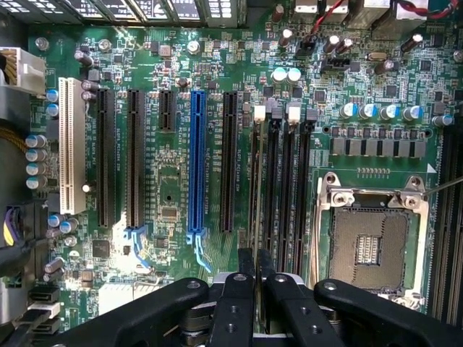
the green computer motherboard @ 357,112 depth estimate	184 mm
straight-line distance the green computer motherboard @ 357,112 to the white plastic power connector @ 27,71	204 mm
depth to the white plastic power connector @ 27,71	166 mm
